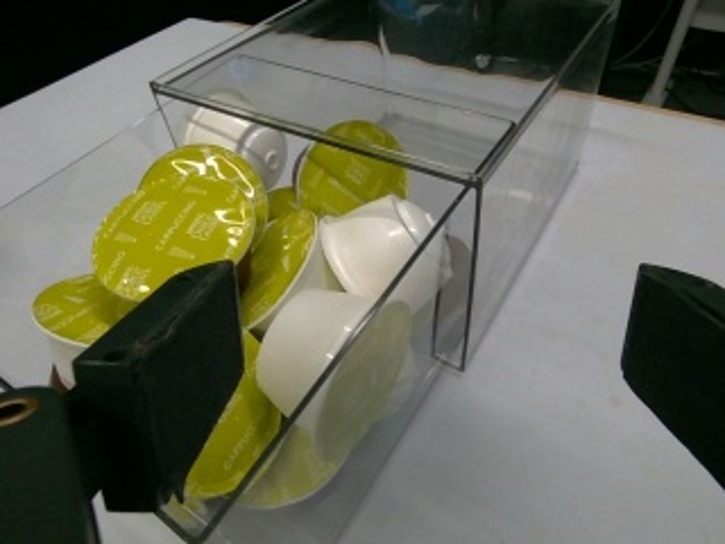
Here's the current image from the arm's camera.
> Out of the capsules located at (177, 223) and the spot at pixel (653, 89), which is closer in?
capsules located at (177, 223)
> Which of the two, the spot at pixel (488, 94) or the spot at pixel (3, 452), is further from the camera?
spot at pixel (488, 94)
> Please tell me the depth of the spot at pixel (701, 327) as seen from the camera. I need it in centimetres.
7.2
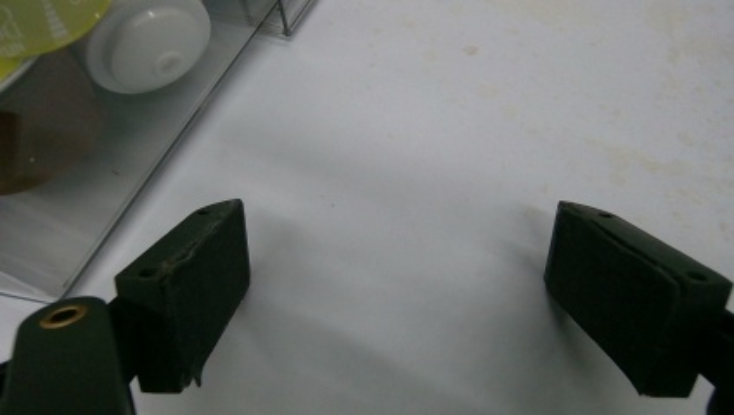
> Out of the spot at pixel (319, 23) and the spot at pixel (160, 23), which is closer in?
spot at pixel (160, 23)
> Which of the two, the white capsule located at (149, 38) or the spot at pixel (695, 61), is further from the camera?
spot at pixel (695, 61)
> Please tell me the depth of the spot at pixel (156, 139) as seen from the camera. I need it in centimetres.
12.1
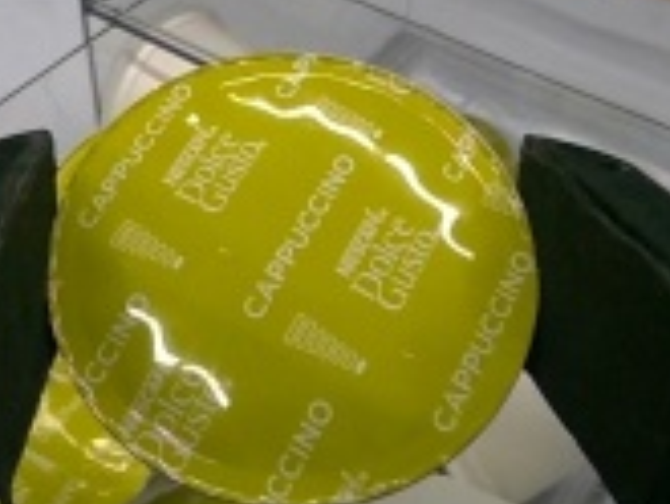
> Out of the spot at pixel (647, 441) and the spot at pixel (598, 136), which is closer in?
spot at pixel (647, 441)
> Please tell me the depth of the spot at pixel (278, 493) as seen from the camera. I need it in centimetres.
8.0
